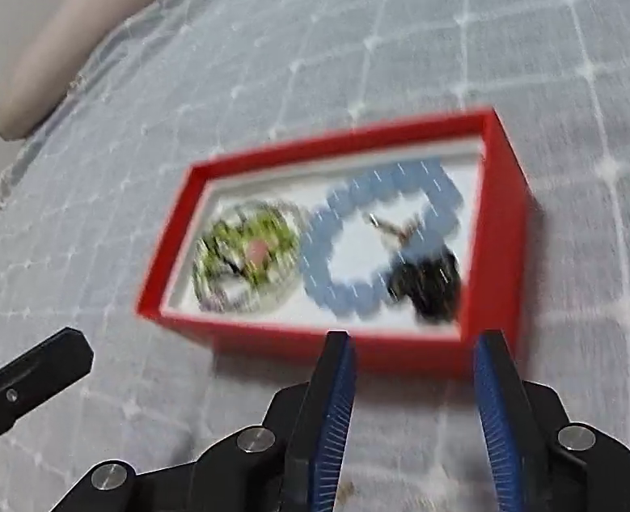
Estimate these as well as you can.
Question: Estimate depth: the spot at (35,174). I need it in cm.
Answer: 74.1 centimeters

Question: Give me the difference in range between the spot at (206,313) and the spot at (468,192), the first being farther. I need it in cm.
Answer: 6.4 centimeters

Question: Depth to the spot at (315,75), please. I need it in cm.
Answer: 35.9 centimeters

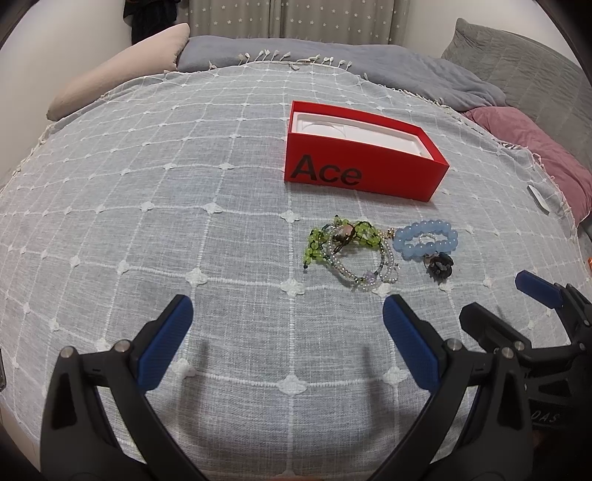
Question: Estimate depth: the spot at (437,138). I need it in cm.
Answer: 37.1 centimeters

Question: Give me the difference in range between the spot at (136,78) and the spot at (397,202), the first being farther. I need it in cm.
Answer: 26.6 centimeters

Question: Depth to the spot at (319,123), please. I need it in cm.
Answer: 24.3 centimeters

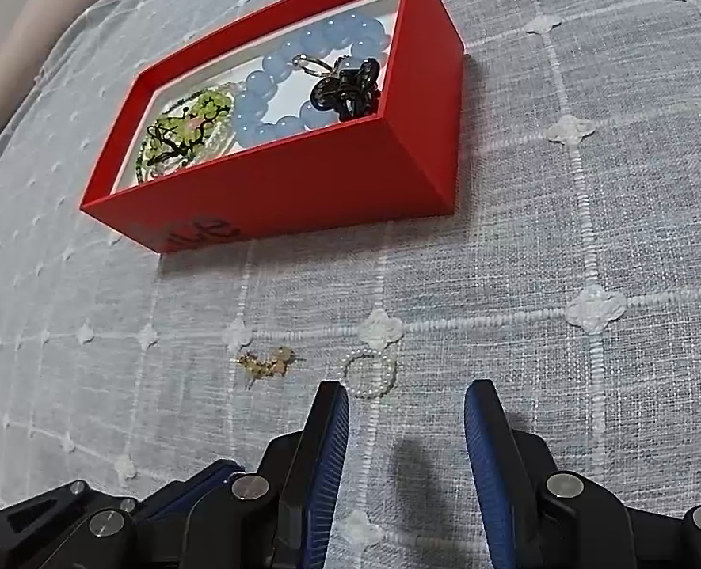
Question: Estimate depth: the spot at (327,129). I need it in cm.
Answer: 13.8 centimeters

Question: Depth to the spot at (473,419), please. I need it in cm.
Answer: 10.8 centimeters

